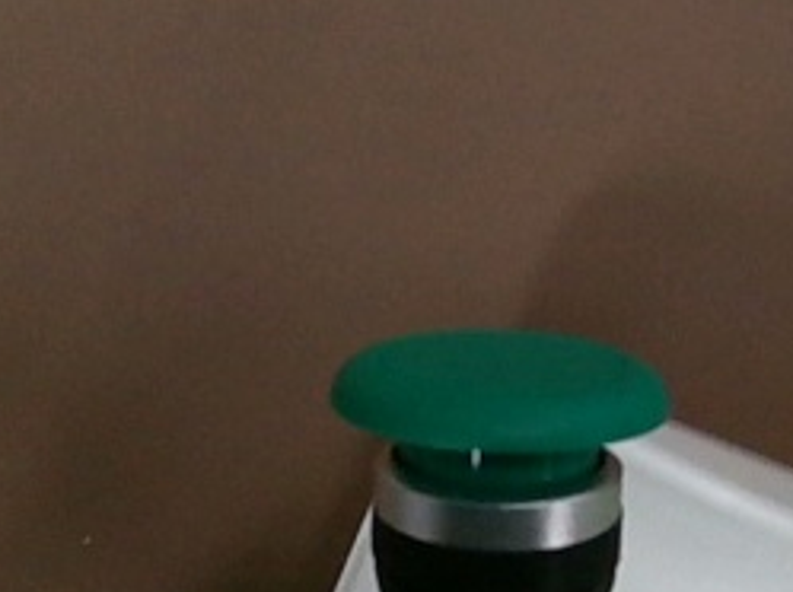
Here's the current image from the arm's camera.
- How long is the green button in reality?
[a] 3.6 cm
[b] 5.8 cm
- a
